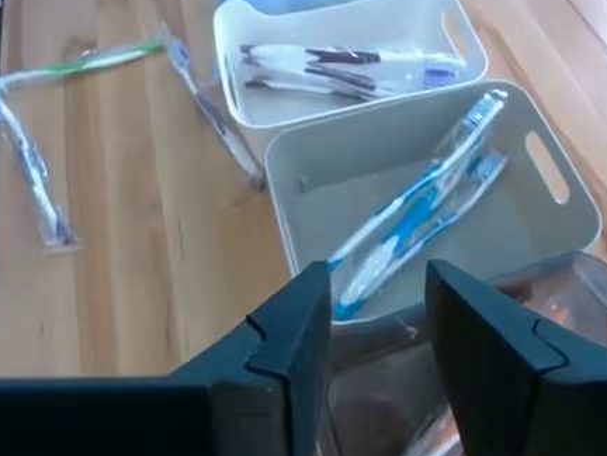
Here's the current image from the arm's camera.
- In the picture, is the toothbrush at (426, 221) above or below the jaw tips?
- The toothbrush at (426, 221) appears above the jaw tips in the picture.
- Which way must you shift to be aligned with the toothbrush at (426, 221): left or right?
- I'm going with right.
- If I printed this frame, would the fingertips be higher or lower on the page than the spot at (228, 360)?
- In the frame, the fingertips appear higher than the spot at (228, 360).
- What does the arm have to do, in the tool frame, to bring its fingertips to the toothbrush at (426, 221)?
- It's 4.8 cm to the right, 7.2 cm down and 21.2 cm forward.
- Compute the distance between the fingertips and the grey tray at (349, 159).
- 25.8 cm, roughly.
